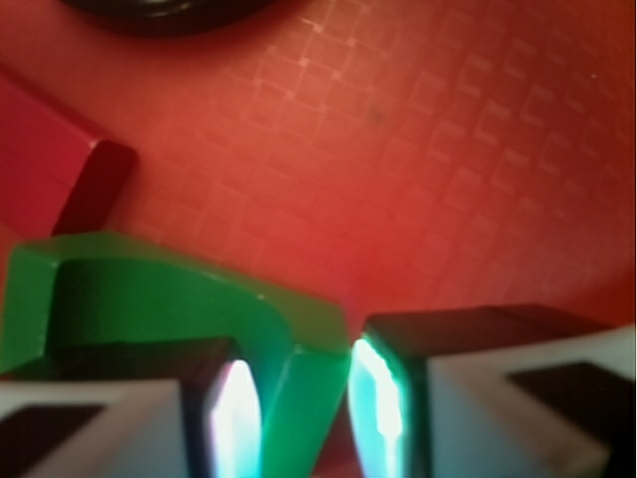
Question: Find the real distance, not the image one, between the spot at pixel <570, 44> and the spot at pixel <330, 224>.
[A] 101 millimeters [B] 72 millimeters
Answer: B

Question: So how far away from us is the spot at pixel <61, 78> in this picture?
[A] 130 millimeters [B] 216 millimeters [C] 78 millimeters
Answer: C

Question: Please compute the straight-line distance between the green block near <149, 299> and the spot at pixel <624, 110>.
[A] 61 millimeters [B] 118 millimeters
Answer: B

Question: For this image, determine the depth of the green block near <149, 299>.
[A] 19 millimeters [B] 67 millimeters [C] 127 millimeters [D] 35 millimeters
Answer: B

